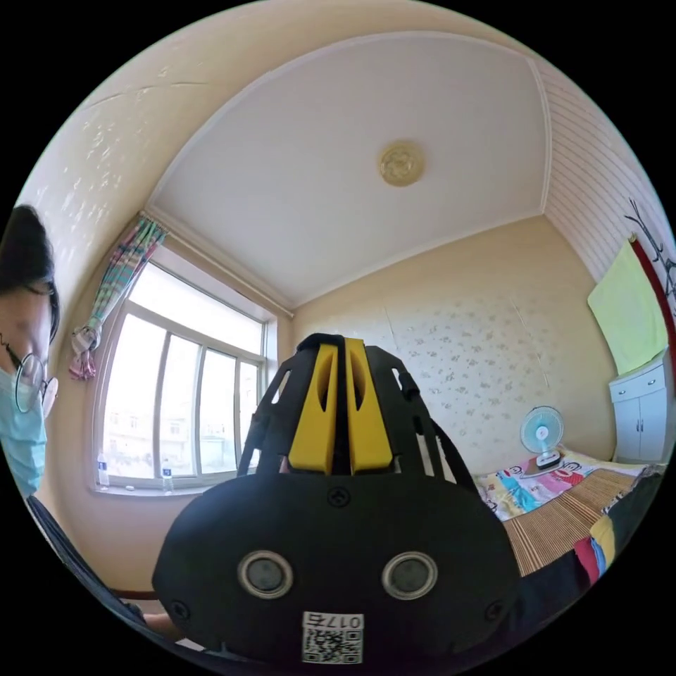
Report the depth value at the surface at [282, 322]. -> That's 2.73 m.
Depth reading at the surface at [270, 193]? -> The camera is 1.50 m from the surface at [270, 193].
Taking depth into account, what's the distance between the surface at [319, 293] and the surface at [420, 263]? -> The distance is about 1.47 m.
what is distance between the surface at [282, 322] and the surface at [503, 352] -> Estimated: 2.72 m.
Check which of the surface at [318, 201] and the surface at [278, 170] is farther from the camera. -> That would be the surface at [318, 201].
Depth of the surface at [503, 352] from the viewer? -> Roughly 1.48 m from the viewpoint.
